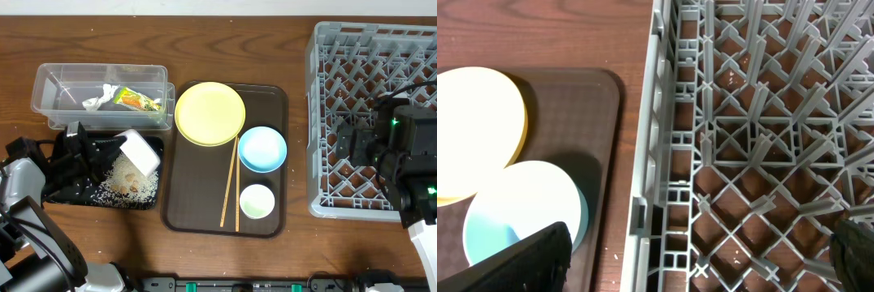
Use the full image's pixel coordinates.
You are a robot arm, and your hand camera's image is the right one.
**Question:** left shift needed to align gripper with the grey rack at x=781, y=139?
A. No
B. Yes
**Answer:** A

**Question:** From the wrist camera view, how far is the plate at x=473, y=123 from the fingertips?
A. 15.5in
B. 3.5in
C. 9.4in
D. 5.7in
**Answer:** A

**Question:** How far should the end effector advance along its axis to be level with the grey rack at x=781, y=139?
A. 8.0in
B. 3.6in
C. 5.4in
D. 11.9in
**Answer:** A

